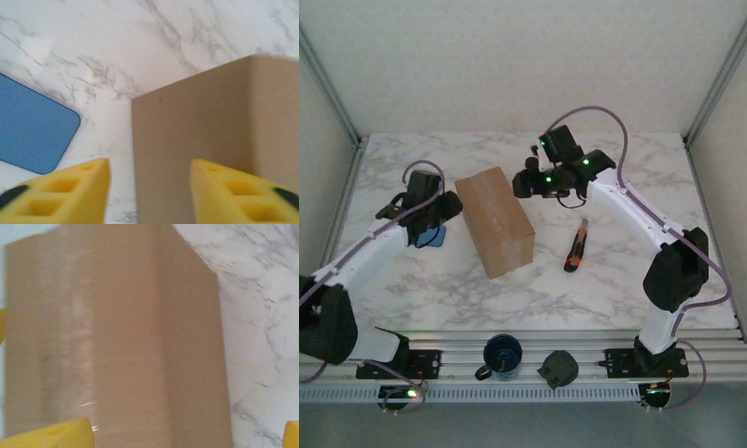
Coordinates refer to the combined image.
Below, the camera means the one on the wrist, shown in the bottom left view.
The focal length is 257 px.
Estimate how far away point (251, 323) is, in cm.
28.9
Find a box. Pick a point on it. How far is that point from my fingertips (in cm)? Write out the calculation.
Where the fingertips would meet: pixel (188, 433), depth ≈ 9.3 cm
Box: pixel (109, 352), depth ≈ 15.5 cm
Forward = object depth − fingertip depth = 15.5 − 9.3 = 6.2 cm
Right of the fingertips ≈ -4.7 cm
Down from the fingertips ≈ -2.5 cm
Total distance = √(forward² + right² + down²) = √(6.2² + (-4.7)² + (-2.5)²) = 8.2 cm
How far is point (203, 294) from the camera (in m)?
0.24
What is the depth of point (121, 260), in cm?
15.8
